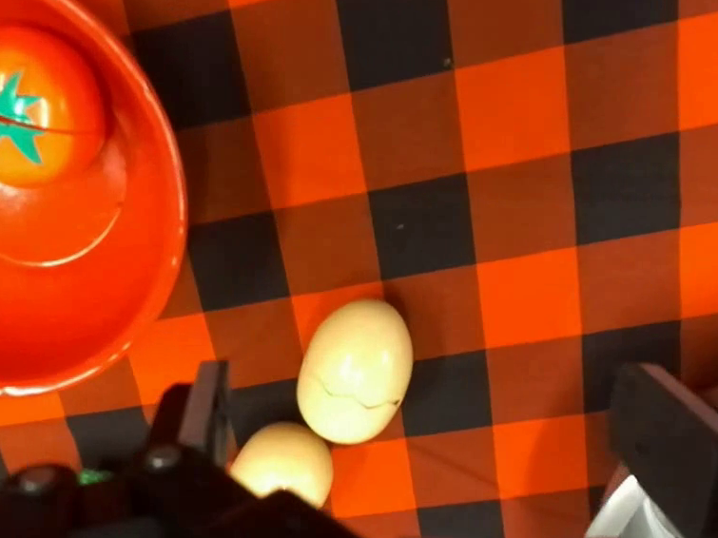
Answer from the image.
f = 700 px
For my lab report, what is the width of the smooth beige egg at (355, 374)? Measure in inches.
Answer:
~1.6 inches
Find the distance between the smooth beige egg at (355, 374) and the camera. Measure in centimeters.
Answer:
~26.8 centimeters
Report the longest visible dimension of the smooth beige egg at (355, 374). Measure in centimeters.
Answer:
~6.0 centimeters
